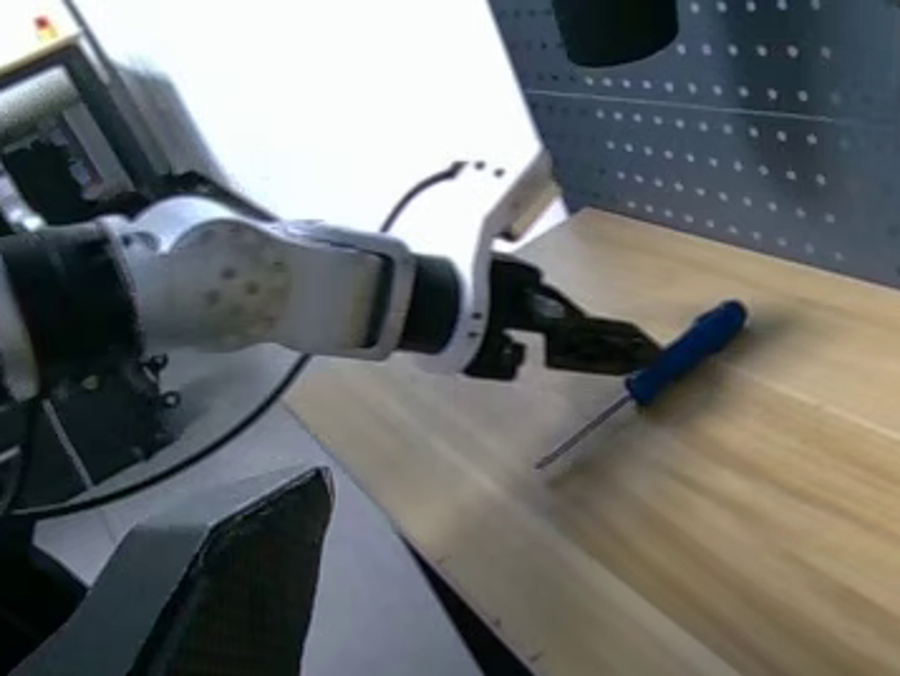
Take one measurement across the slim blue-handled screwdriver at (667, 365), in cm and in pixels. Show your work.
Real size ≈ 15.2 cm
Endpoints: (535, 468), (743, 307)
Size in pixels = √((743 - 535)² + (468 - 307)²) = 263 px
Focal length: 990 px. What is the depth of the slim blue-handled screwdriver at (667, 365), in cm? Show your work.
Depth = focal length × real size / size in pixels = 990 × 15.2 / 263 = 57.2 cm
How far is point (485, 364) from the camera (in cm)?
51.6
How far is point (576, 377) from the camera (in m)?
0.601
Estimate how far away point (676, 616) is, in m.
0.408
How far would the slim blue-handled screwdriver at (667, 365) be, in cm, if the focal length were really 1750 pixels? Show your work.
Depth = focal length × real size / size in pixels = 1750 × 15.2 / 263 = 101.1 cm
